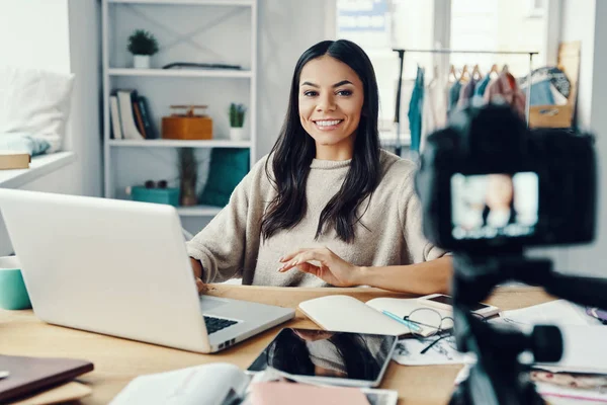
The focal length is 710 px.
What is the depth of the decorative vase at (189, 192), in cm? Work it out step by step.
Edges: (188, 179), (188, 206)
Physical size ≈ 14.9 cm
Apparent size = 206 - 179 = 27 px
Depth = focal length × physical size / apparent size = 710 × 14.9 / 27 = 391.8 cm
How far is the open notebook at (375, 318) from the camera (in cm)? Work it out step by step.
Edges: (300, 311), (453, 320)
Physical size ≈ 26.8 cm
Apparent size = √((453 - 300)² + (320 - 311)²) = 153 px
Depth = focal length × physical size / apparent size = 710 × 26.8 / 153 = 124.4 cm
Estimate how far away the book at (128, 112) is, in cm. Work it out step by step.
Edges: (122, 90), (134, 139)
Physical size ≈ 27.2 cm
Apparent size = √((134 - 122)² + (139 - 90)²) = 50 px
Depth = focal length × physical size / apparent size = 710 × 27.2 / 50 = 386.2 cm
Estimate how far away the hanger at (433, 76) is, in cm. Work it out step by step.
Edges: (436, 65), (429, 85)
Physical size ≈ 11.8 cm
Apparent size = √((436 - 429)² + (85 - 65)²) = 21 px
Depth = focal length × physical size / apparent size = 710 × 11.8 / 21 = 399.0 cm
